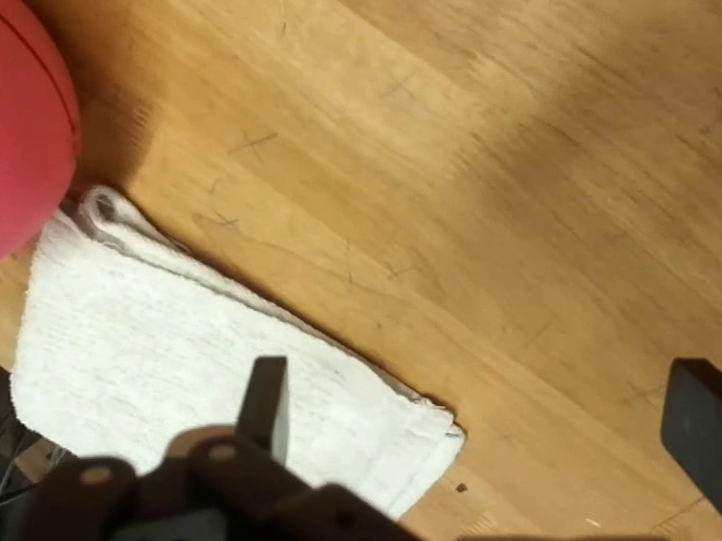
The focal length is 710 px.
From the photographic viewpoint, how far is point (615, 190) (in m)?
0.227

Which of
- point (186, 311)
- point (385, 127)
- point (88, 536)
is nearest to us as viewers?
point (88, 536)

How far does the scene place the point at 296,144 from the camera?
26.4cm

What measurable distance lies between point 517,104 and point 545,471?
15.5cm

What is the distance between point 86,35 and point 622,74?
198mm

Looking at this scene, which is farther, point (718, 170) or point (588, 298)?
point (588, 298)

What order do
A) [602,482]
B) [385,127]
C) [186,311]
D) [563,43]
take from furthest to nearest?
[186,311] → [602,482] → [385,127] → [563,43]

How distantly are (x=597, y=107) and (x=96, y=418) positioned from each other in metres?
0.307

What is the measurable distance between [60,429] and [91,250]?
0.152 m

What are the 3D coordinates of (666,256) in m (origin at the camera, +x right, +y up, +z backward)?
(0.098, 0.004, -0.231)

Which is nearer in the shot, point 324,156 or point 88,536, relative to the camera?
point 88,536

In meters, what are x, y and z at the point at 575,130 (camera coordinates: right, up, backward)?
(0.067, 0.043, -0.223)

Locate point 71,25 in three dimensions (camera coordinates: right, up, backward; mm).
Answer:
(-114, 96, -277)

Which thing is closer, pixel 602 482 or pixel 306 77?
pixel 306 77

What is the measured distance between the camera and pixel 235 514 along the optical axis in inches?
3.95

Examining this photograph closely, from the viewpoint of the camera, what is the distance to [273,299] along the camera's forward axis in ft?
1.006

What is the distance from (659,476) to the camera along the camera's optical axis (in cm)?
27.4

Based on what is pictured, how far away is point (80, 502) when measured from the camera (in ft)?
0.325

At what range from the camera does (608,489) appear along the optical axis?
0.940 feet

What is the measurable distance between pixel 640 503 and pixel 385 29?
20.7cm

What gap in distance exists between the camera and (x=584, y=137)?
0.732 ft

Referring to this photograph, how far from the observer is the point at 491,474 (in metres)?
0.307

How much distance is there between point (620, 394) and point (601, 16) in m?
0.134
